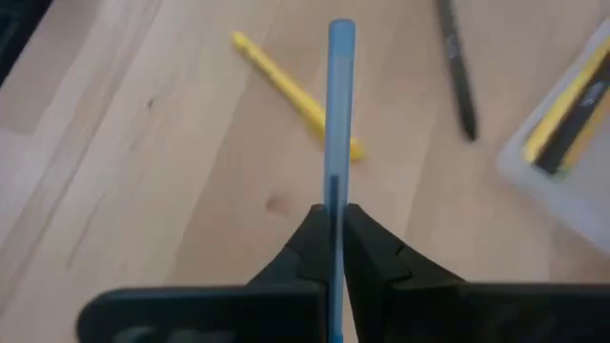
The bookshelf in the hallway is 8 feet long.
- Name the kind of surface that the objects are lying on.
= A light wooden surface
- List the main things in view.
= Blue, yellow and black pens, a light container, dark gripper fingers
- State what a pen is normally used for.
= A pen is normally used for writing or drawing.
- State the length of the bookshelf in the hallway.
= The bookshelf in the hallway is 8 feet long.
- How far does the camera sit from the blue pen seen at (340,114)? Give it in cm.
= 9.5
